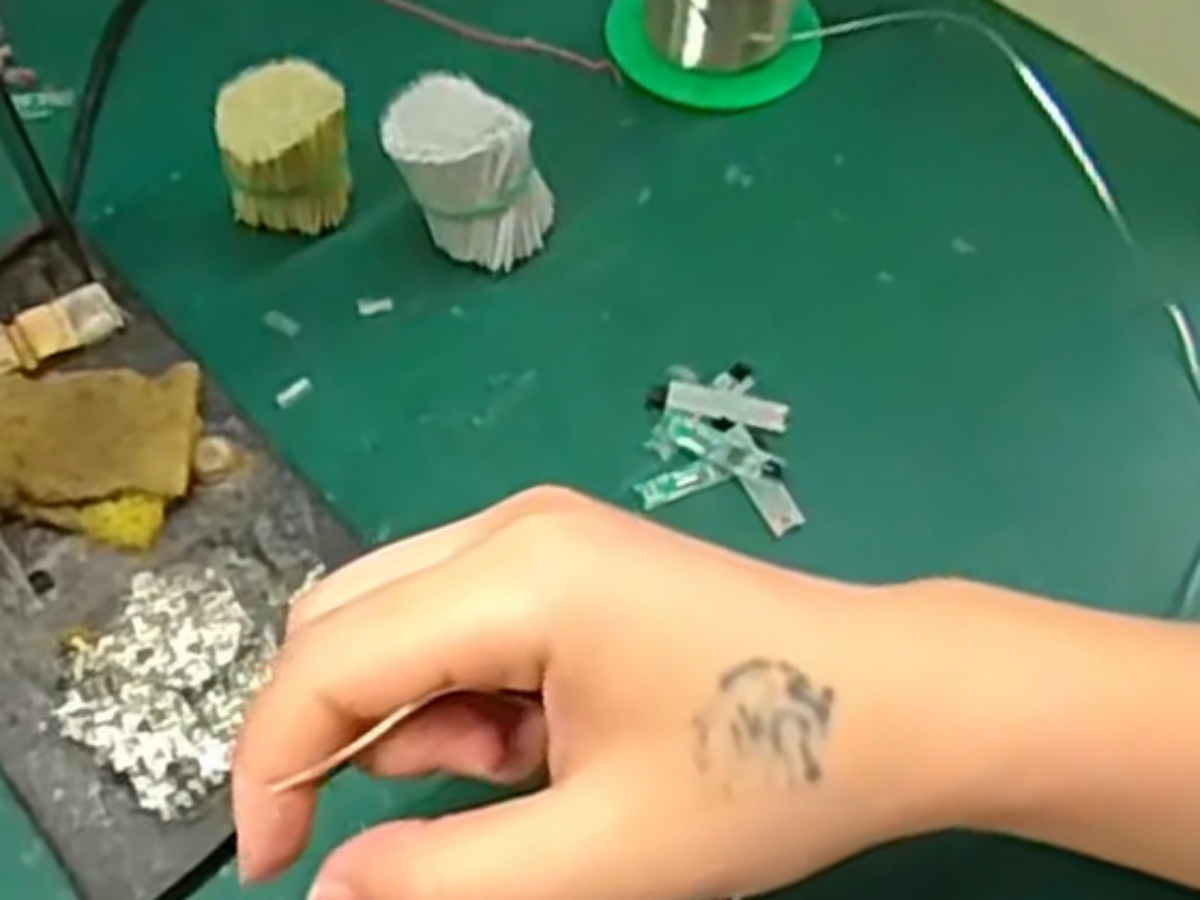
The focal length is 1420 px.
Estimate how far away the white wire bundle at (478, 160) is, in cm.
40.3
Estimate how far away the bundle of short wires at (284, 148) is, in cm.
41.1
